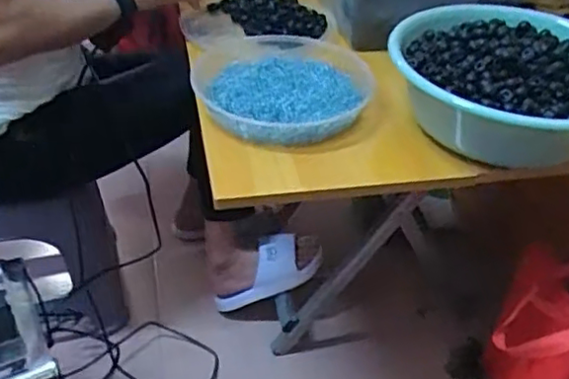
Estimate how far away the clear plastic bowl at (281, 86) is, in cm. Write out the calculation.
Endpoints: (191, 85), (374, 85)
Real span ~ 24.5 cm
Apparent span = 374 - 191 = 183 px
Focal length ~ 640 px
Distance from the camera = focal length * real span / apparent span = 640 * 24.5 / 183 = 85.7 cm
